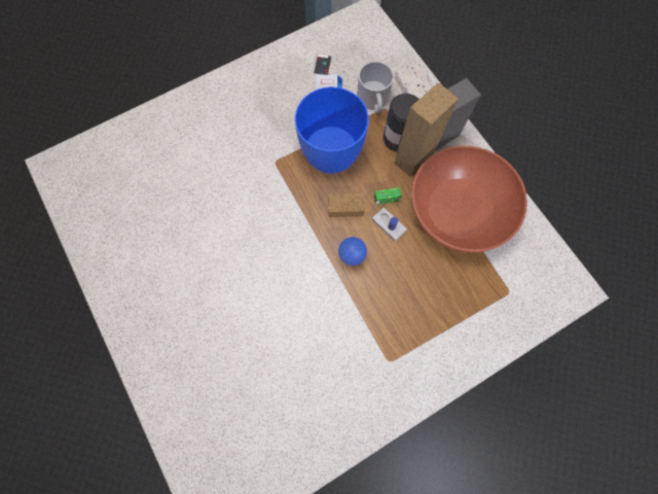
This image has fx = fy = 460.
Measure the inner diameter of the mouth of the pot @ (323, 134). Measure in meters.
0.136 m
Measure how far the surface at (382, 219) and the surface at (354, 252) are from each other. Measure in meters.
0.114 m
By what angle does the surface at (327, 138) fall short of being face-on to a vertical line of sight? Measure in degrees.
0°
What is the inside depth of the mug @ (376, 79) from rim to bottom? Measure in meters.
0.063 m
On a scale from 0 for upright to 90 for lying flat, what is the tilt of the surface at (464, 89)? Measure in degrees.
90°
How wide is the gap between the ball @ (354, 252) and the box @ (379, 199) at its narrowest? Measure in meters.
0.092 m
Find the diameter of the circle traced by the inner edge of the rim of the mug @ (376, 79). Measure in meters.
0.069 m
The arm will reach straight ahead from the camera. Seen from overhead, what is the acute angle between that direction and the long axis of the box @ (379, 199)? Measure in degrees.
80°
